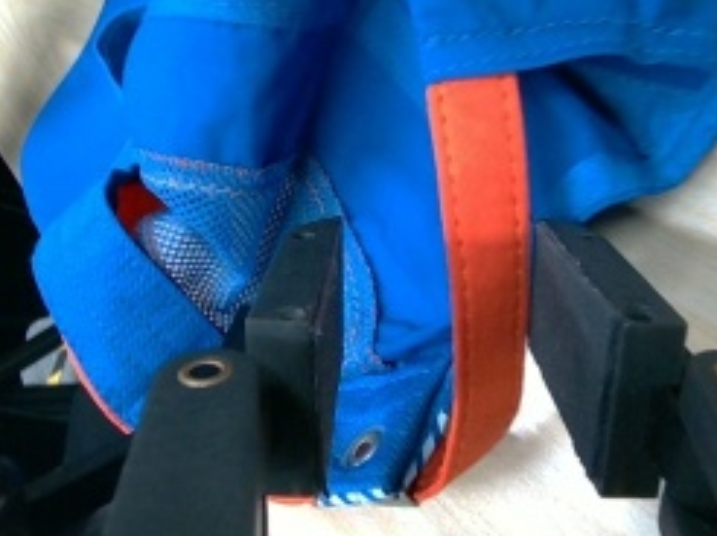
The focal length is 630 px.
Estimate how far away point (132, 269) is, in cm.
14.2
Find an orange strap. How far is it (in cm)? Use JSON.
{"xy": [482, 243], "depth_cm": 8.9}
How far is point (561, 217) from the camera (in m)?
0.101
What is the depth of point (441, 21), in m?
0.102
